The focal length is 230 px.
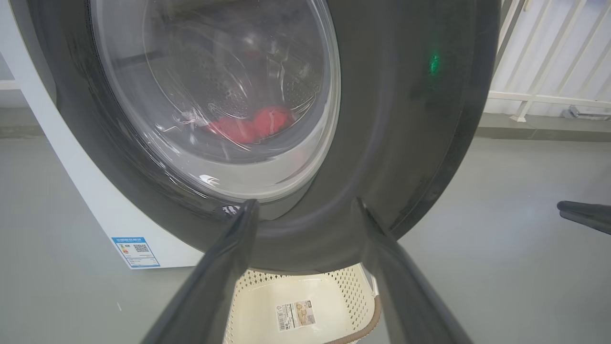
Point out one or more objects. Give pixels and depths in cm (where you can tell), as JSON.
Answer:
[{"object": "white railing", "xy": [549, 57], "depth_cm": 122.4}, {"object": "glass", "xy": [253, 125]}]

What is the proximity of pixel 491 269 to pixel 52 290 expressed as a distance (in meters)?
1.137

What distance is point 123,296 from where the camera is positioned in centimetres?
52.4

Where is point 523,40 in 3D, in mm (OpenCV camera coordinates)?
(1178, -786, 1192)

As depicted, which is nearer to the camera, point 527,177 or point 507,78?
point 527,177

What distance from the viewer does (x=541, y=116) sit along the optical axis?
1.453 meters

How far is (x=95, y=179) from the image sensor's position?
0.393m

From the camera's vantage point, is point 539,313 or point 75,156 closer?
point 75,156

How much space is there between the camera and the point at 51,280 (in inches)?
21.16

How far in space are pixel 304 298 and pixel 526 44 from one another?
1.722 m

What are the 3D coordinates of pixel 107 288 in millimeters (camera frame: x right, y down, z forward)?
(-478, 249, 536)

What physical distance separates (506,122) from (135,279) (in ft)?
6.446

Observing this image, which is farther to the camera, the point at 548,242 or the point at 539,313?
the point at 548,242

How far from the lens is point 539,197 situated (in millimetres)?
919

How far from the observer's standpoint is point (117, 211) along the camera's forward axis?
0.439m

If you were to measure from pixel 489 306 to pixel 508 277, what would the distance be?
13.0 cm

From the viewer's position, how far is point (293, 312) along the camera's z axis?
513 mm

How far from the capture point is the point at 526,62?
49.56 inches
